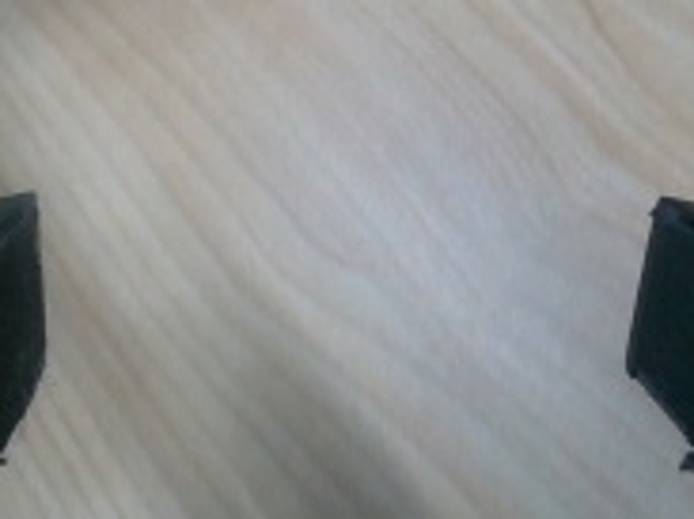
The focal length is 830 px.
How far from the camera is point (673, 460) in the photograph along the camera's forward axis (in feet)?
0.52

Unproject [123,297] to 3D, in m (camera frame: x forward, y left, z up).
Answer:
(0.178, 0.049, -0.008)

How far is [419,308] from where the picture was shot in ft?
0.57

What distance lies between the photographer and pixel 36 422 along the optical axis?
0.16m

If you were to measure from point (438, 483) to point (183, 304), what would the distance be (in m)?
0.06

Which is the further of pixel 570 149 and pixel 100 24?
pixel 100 24

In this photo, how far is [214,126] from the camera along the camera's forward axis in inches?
7.82

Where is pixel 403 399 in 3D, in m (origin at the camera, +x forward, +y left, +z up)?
(0.166, -0.011, -0.027)

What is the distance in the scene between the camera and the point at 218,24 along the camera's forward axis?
0.21 meters

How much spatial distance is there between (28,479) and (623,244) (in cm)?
13.1

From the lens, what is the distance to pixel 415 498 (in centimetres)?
15.7

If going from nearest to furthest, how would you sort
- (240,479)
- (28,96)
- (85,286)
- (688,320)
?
(688,320)
(240,479)
(85,286)
(28,96)

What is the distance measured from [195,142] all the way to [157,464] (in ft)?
0.25

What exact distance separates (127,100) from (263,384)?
3.32 inches

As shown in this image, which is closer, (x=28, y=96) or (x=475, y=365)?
(x=475, y=365)

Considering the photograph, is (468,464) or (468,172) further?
(468,172)

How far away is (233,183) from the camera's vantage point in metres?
0.19

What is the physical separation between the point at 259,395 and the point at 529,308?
0.06m

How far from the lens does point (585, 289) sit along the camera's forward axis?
17.6 cm

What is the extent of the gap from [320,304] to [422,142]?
48mm

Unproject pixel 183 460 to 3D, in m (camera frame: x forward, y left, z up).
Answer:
(0.161, 0.032, -0.039)

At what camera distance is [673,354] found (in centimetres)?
9.6

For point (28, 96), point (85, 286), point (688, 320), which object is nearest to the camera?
point (688, 320)
